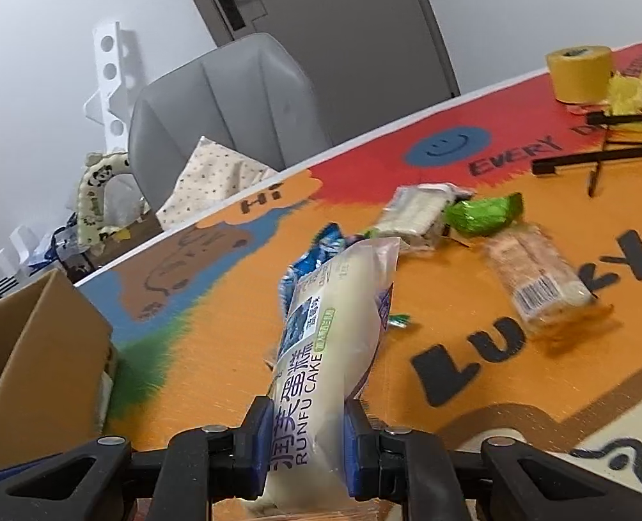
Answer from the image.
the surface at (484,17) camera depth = 140.1 cm
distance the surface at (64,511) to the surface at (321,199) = 45.2 cm
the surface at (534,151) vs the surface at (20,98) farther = the surface at (20,98)
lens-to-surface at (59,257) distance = 186.9 cm
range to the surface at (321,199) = 49.6 cm
